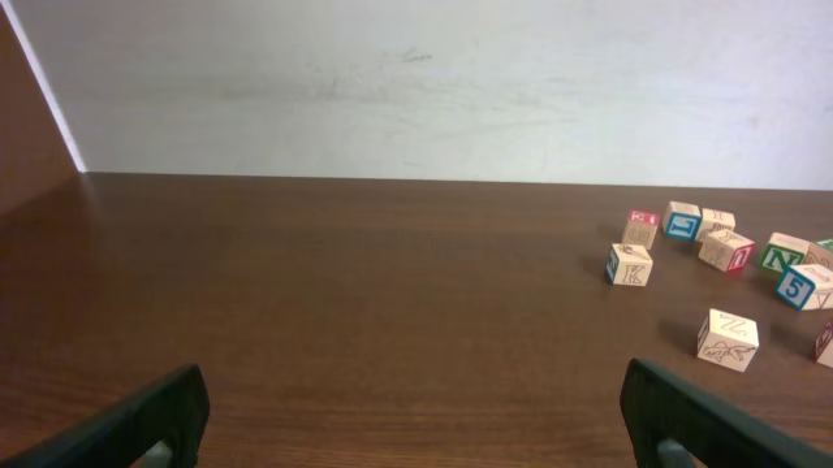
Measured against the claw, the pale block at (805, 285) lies right.
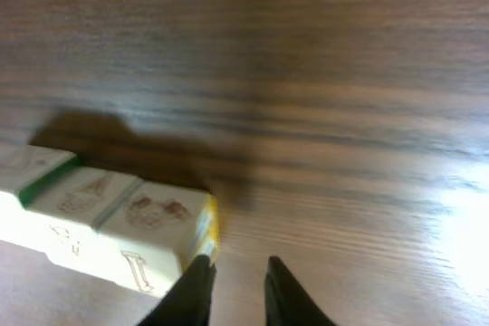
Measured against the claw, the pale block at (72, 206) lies left.
